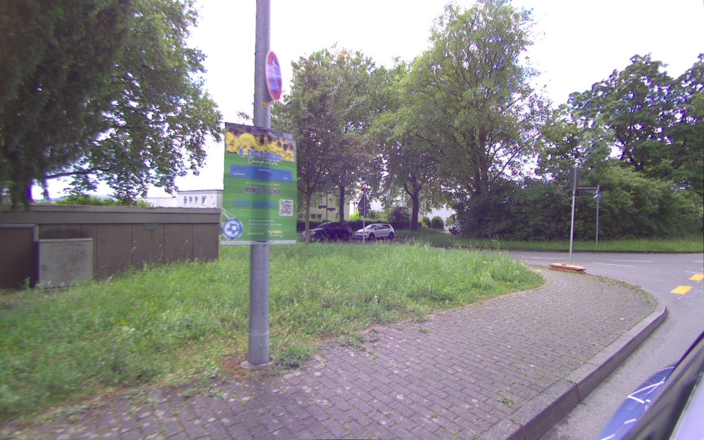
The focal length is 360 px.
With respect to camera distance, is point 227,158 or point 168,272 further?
point 168,272

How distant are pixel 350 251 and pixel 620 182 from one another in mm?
20218

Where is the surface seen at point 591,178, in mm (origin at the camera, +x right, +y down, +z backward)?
(13450, -1958, -20037)

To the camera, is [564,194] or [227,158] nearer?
[227,158]

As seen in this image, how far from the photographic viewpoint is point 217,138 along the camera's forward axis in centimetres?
2400

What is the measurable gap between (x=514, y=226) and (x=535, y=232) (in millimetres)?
1823

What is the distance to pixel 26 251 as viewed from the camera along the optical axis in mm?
6720

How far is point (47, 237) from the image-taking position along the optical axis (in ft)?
22.2

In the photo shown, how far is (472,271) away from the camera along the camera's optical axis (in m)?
7.07

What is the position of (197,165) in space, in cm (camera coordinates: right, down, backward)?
(-1078, -351, -2624)

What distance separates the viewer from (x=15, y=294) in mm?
5557

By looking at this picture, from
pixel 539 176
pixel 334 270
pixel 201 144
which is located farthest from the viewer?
pixel 539 176

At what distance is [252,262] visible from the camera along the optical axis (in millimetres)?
8249

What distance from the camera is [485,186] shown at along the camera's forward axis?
26393 millimetres

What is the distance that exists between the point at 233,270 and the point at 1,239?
402 cm

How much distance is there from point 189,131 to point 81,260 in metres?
18.2

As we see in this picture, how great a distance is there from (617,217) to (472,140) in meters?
10.7

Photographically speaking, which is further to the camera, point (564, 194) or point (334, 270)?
point (564, 194)

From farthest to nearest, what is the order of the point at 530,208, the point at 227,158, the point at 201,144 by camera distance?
1. the point at 201,144
2. the point at 530,208
3. the point at 227,158

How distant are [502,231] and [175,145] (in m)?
22.8

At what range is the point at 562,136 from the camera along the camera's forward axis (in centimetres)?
2939

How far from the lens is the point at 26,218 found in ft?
21.9

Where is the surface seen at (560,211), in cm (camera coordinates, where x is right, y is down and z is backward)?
(1292, -26, -2205)
